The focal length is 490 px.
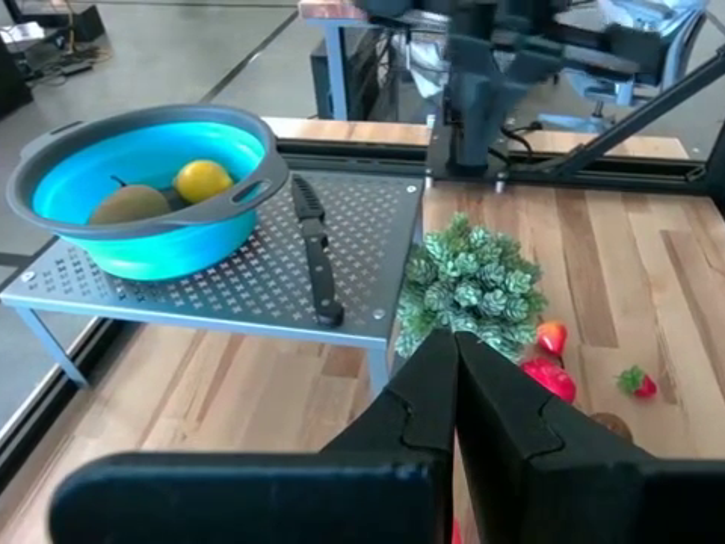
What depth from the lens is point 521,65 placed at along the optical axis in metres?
0.283

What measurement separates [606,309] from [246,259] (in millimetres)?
391

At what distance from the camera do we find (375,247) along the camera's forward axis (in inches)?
16.85

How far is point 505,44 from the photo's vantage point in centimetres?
28.3

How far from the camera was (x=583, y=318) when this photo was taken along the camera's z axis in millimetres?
524

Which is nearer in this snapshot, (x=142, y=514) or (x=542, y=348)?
(x=142, y=514)

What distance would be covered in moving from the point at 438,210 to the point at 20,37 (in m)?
4.136

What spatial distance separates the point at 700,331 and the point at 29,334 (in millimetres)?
1988

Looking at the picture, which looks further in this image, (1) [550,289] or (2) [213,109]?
(1) [550,289]

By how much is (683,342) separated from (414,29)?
0.420m

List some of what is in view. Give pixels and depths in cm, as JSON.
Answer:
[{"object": "perforated metal rack", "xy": [222, 280], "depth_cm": 41.2}, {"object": "brown fruit", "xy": [130, 206], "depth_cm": 41.4}, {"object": "black-handled knife", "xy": [316, 250], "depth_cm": 41.7}]

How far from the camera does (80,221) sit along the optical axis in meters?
0.433

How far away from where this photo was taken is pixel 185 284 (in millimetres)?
412

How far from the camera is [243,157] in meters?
0.460

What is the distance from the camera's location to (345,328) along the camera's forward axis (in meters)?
0.362

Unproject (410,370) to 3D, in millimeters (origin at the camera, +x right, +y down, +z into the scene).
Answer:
(8, 17, 83)

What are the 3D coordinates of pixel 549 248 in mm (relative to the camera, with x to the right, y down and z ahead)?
(242, -30, 614)

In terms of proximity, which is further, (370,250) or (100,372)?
(100,372)
